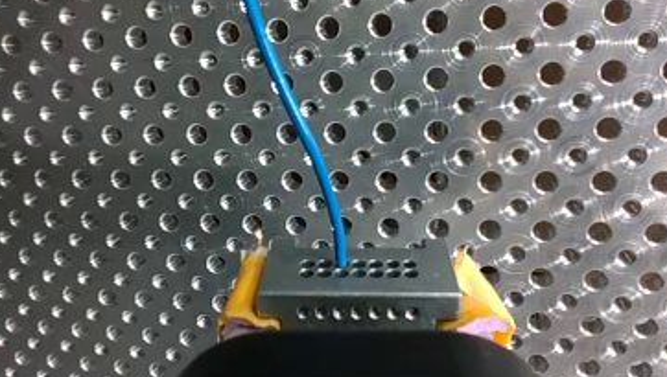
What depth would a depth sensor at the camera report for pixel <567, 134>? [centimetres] 20.1cm.
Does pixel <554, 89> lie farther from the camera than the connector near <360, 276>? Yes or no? Yes.
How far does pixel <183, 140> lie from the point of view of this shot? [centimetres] 23.8cm.
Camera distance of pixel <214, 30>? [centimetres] 22.0cm.
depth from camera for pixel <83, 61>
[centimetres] 23.8cm.
